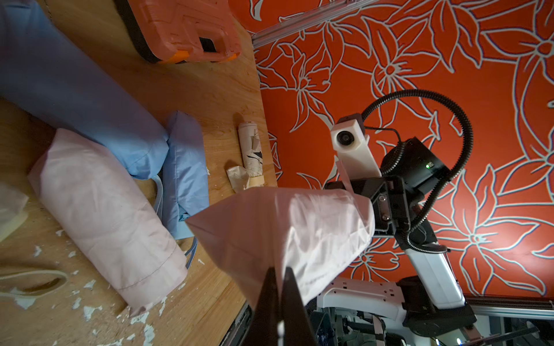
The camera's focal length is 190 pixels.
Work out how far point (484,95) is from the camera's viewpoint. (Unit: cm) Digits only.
59.1
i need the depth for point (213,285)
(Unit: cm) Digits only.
35.5
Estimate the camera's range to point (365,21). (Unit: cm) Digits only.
67.0
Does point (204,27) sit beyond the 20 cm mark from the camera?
yep
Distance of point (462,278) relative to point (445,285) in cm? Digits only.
48.0
